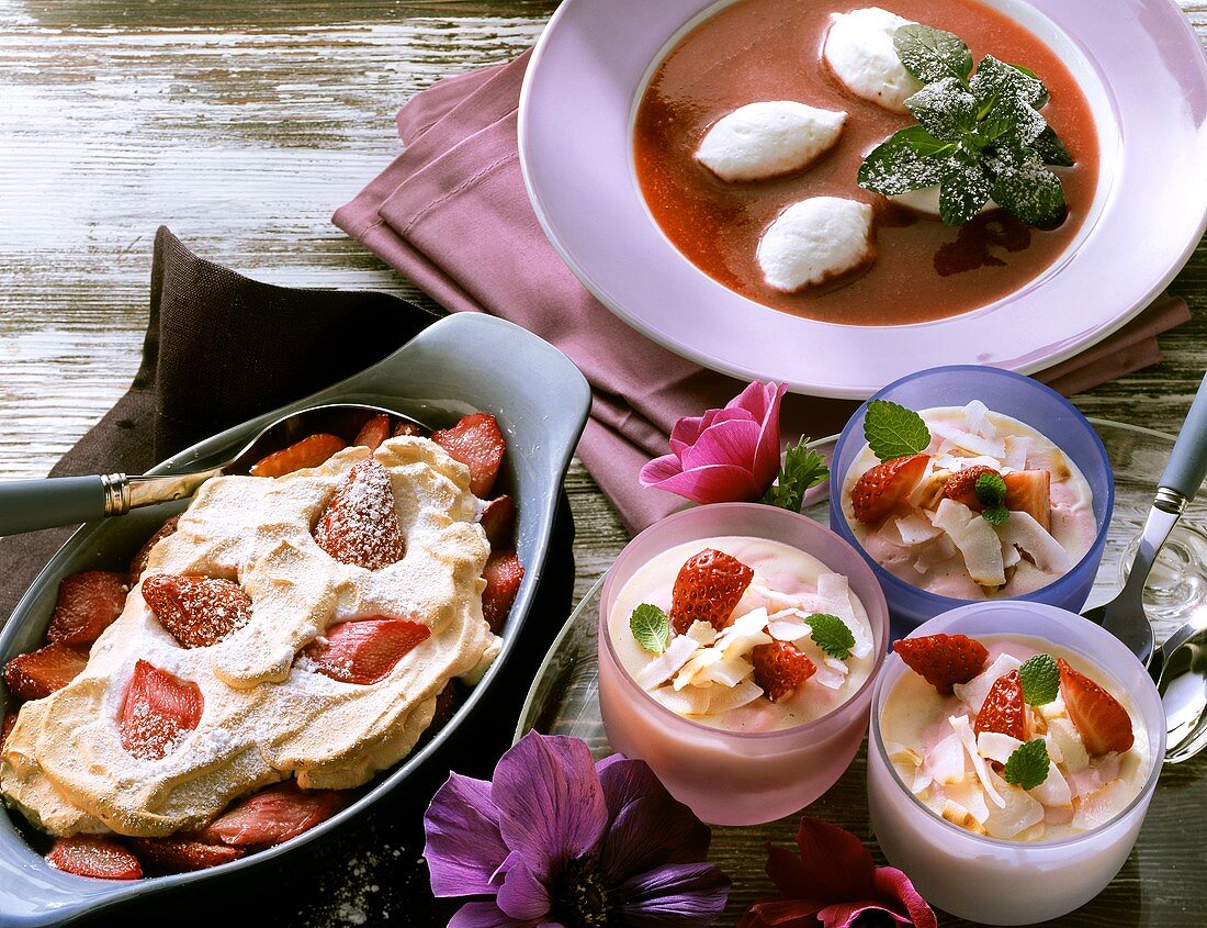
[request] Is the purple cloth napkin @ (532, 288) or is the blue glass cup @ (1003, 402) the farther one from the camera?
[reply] I think the purple cloth napkin.
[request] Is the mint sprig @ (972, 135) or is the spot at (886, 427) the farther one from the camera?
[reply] I think the mint sprig @ (972, 135).
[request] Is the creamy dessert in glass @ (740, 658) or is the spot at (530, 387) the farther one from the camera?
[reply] I think the spot at (530, 387).
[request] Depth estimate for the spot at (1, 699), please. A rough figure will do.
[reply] Around 23 inches.
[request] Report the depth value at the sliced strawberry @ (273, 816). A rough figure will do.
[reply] 22 inches from the camera.
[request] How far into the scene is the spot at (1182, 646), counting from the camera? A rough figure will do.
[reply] Roughly 23 inches from the viewpoint.
